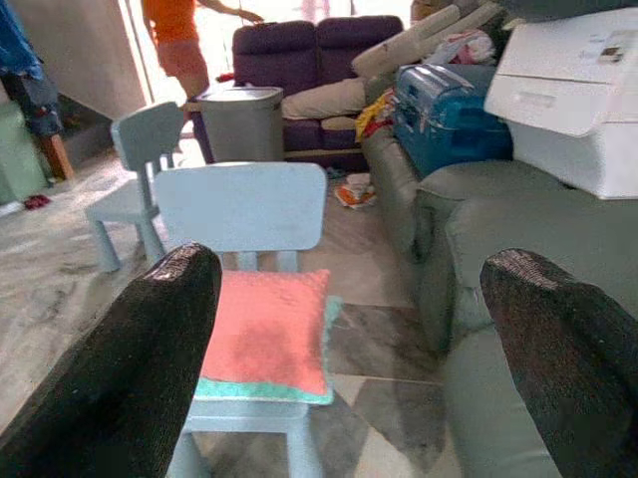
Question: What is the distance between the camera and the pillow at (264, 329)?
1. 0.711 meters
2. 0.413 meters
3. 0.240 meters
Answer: 1.

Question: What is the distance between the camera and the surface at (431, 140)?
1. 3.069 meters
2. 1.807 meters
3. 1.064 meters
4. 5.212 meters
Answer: 3.

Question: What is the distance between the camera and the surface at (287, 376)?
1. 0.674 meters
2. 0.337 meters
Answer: 1.

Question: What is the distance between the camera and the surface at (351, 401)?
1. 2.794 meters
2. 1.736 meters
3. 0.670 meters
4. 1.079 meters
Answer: 4.

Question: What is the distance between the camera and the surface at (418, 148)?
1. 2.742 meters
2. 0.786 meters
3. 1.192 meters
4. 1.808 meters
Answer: 3.

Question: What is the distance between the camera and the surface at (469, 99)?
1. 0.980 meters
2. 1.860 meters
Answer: 1.

